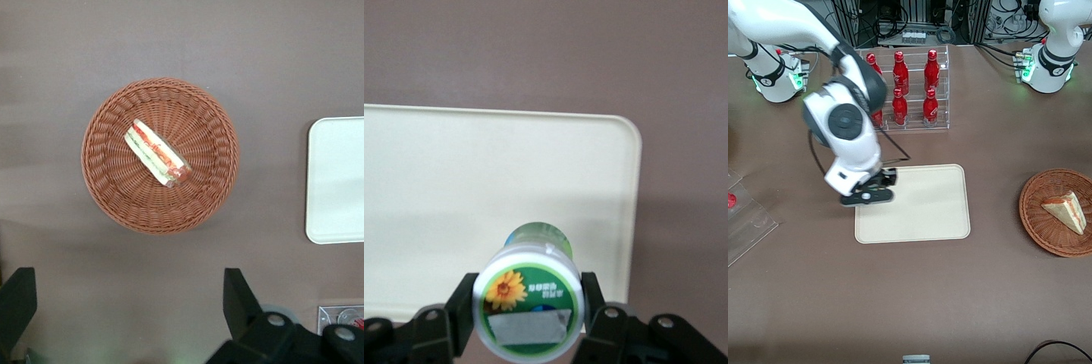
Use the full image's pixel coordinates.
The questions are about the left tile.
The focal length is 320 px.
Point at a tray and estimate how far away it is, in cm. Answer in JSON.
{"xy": [363, 174], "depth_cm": 63.4}
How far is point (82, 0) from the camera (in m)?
0.576
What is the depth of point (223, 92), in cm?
60.9
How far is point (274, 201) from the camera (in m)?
0.643
